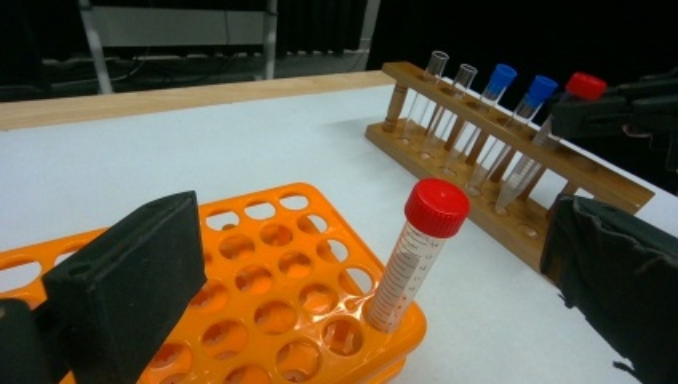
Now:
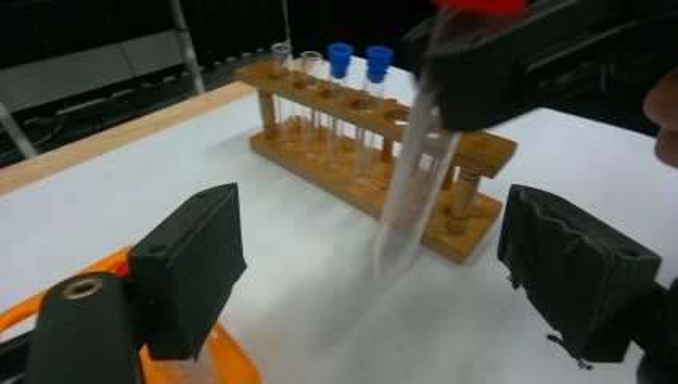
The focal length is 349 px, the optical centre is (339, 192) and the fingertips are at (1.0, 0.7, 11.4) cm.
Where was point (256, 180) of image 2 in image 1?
[370, 164]
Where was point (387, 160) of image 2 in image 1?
[496, 180]
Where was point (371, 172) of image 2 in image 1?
[482, 186]
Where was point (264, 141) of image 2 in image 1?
[382, 132]
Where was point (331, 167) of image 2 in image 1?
[444, 171]
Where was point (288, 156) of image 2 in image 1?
[405, 151]
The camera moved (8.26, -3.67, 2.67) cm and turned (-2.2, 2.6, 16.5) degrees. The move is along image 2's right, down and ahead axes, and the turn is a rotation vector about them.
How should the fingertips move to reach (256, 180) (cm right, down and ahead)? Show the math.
Same point in image 1: (370, 164)
Lens distortion: small
Without the rotation = (370, 164) rotated by (2.2, -2.6, -16.5) degrees = (343, 145)
Shift in x = 343 - 256 = 87 px
Pixels from centre = 343 - 339 = 4 px
Depth = (focal length * move right - pixels from centre * move ahead) / shift = (349 * 8.26 - 4 * 2.67) / 87 = (2882.74 - 10.68) / 87 = 2872.06 / 87 = 33.0 cm
Right of the camera = (x - centre x) * depth / focal length = (256 - 339) * 33.0 / 349 = -7.8 cm
Down from the camera = (y - centre y) * depth / focal length = (180 - 192) * 33.0 / 349 = -1.1 cm
From the fingertips = (right, down, depth) - fingertips = (-7.8, -1.1, 33.0) - (1.0, 0.7, 11.4) = (-8.8, -1.8, 21.6) cm
Between the fingers? no
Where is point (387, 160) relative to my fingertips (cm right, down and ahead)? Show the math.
Same point in image 1: (496, 180)
Lens distortion: small
Without the rotation = (496, 180) rotated by (2.2, -2.6, -16.5) degrees = (467, 126)
Shift in x = 467 - 387 = 80 px
Pixels from centre = 467 - 339 = 128 px
Depth = (focal length * move right - pixels from centre * move ahead) / shift = (349 * 8.26 - 128 * 2.67) / 80 = (2882.74 - 341.76) / 80 = 2540.98 / 80 = 31.8 cm
Right of the camera = (x - centre x) * depth / focal length = (387 - 339) * 31.8 / 349 = 4.4 cm
Down from the camera = (y - centre y) * depth / focal length = (160 - 192) * 31.8 / 349 = -2.9 cm
From the fingertips = (right, down, depth) - fingertips = (4.4, -2.9, 31.8) - (1.0, 0.7, 11.4) = (3.4, -3.6, 20.4) cm
Between the fingers? no
